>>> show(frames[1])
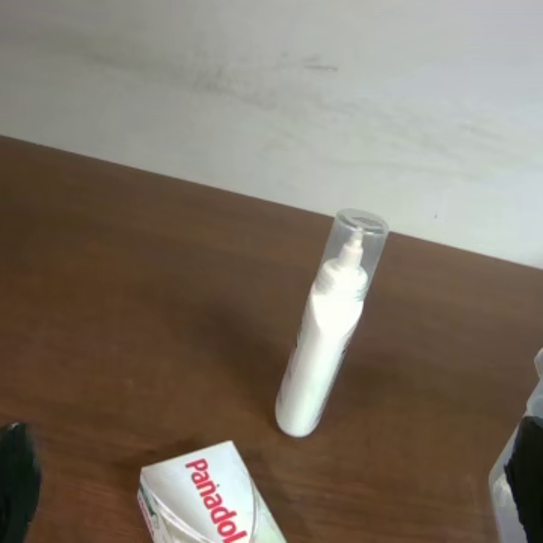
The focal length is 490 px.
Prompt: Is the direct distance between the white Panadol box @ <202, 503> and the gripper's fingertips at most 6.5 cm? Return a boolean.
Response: false

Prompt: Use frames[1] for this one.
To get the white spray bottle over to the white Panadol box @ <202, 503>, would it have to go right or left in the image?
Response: left

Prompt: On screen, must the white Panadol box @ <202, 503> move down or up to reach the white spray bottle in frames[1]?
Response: up

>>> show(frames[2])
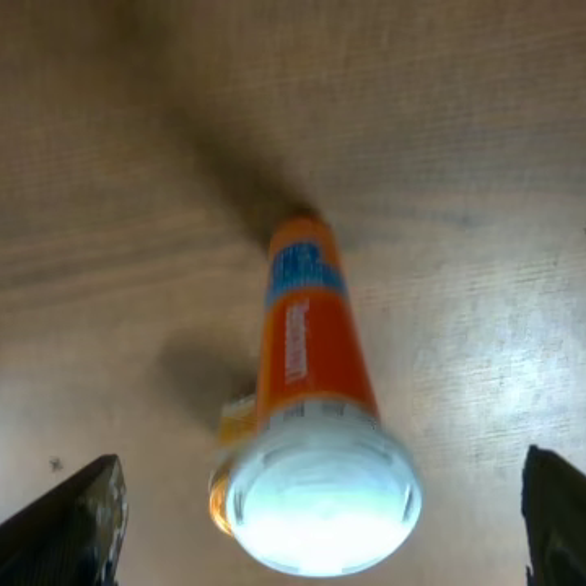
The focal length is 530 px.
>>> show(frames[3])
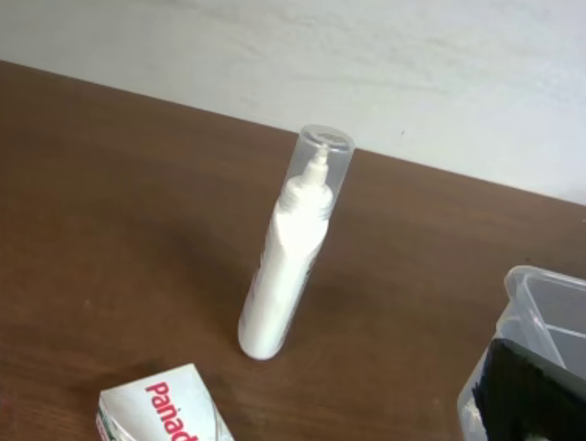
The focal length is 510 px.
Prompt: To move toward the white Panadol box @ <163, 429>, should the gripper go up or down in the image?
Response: down

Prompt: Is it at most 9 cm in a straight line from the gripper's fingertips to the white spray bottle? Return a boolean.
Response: false

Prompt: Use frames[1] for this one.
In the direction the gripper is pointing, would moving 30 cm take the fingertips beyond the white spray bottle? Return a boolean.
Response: true

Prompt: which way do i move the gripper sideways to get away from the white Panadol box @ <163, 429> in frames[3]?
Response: right

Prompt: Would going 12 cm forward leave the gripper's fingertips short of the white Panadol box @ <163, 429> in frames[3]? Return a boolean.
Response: false

